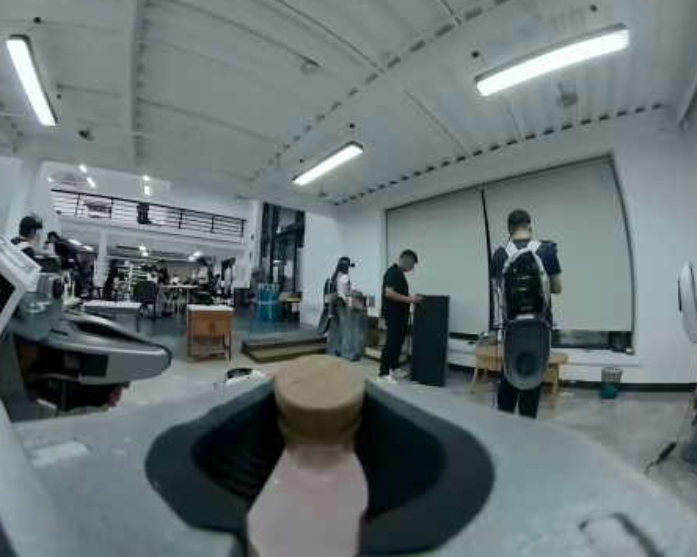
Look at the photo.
depth reading for the point at <319, 137> = 2.6 metres.
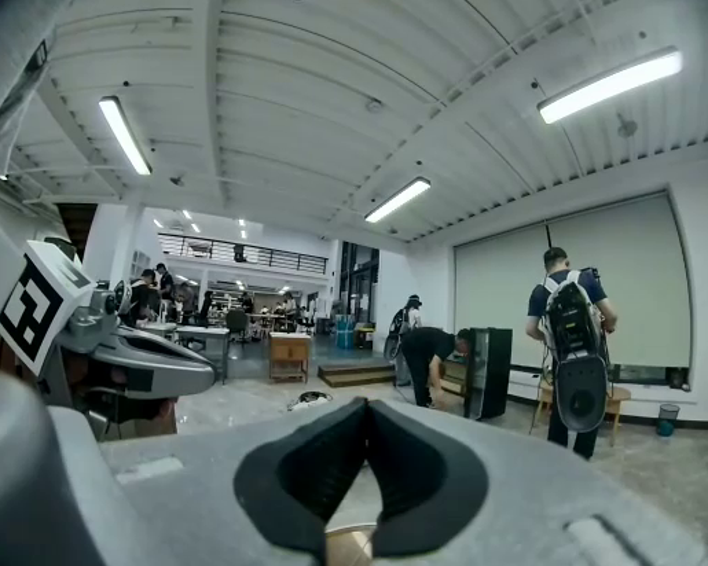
depth reading for the point at <326, 269> = 5.8 metres.
